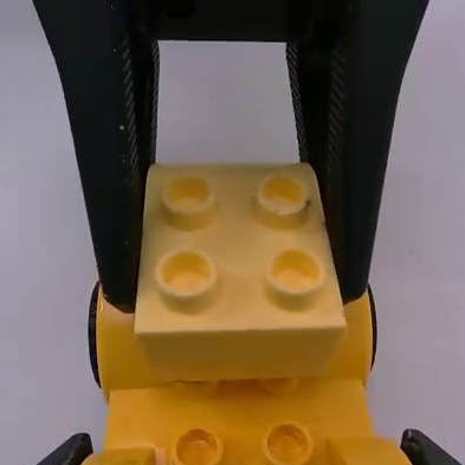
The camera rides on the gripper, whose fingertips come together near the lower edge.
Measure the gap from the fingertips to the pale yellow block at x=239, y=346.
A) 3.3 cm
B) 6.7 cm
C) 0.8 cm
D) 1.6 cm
A)
